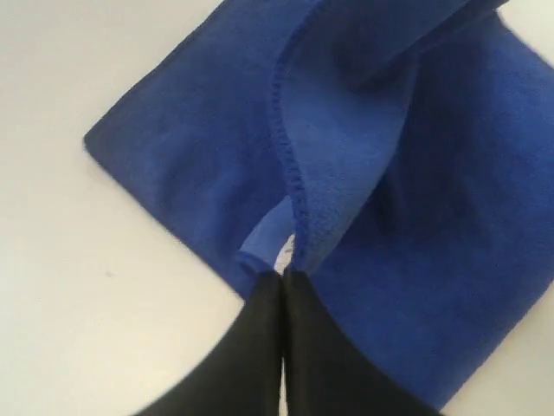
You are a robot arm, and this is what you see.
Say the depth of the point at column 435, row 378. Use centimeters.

The point at column 435, row 378 sits about 28.1 cm away.

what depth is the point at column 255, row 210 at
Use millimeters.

The depth is 312 mm.

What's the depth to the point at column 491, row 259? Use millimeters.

Roughly 291 mm from the viewpoint.

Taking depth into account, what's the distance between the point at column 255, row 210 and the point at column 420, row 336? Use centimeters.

Around 14.1 cm, point to point.

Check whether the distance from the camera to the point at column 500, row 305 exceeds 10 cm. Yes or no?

yes

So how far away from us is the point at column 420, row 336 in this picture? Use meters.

It's 0.286 m away.

